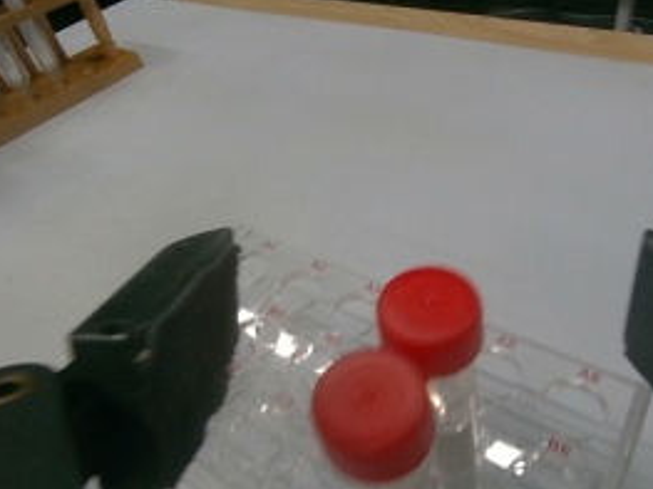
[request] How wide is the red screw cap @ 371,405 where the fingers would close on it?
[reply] 2.0 cm
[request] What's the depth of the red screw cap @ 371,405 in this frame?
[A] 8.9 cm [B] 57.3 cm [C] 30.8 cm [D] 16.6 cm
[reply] [A] 8.9 cm
